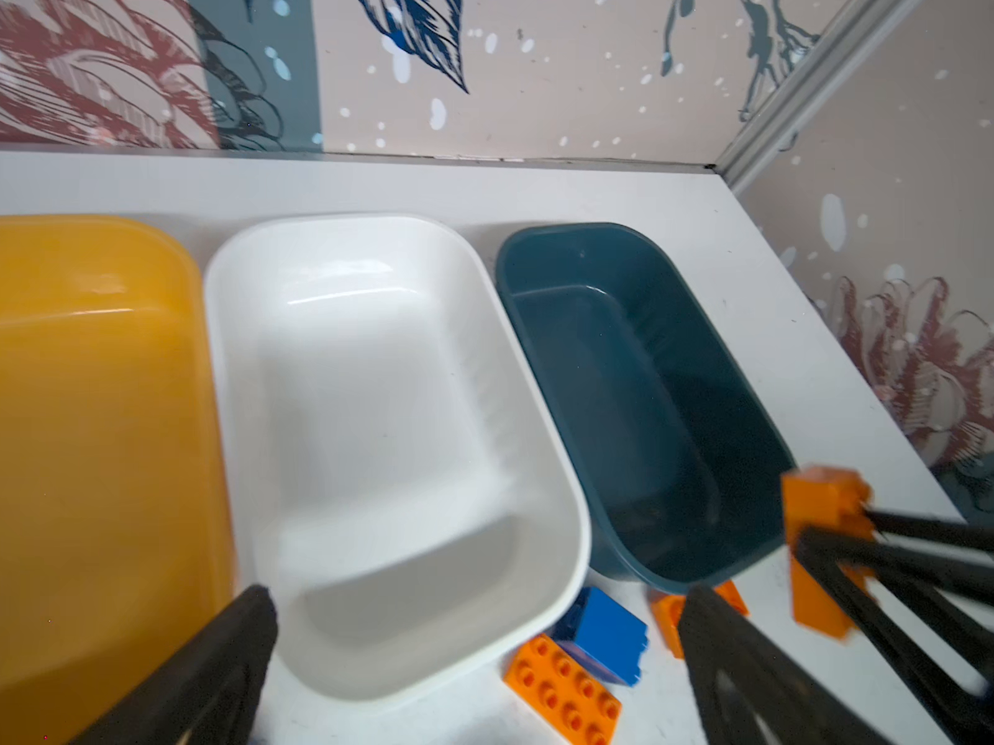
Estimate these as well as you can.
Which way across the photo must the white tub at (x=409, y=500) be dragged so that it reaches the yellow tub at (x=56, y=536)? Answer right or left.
Left

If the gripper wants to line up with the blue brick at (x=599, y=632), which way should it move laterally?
Right

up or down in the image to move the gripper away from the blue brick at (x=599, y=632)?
Up

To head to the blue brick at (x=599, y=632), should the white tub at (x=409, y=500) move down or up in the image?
Down

